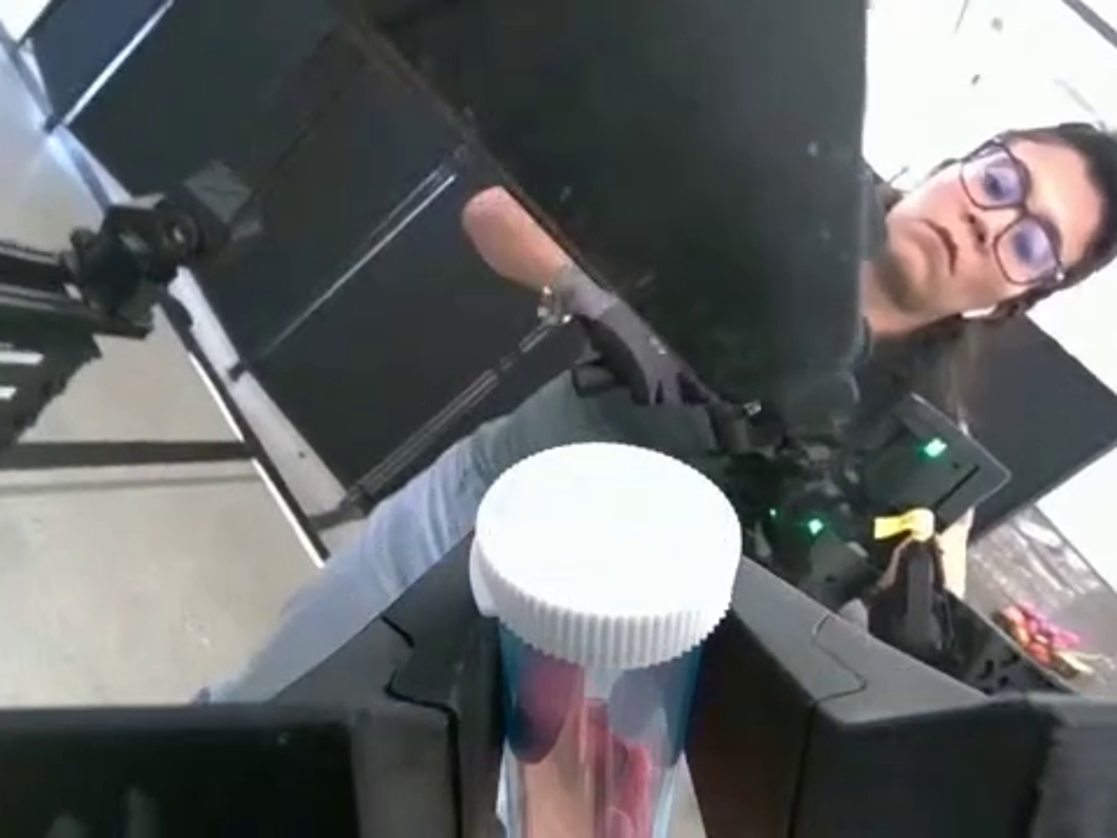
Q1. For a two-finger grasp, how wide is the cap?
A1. Around 25 millimetres, I'd say.

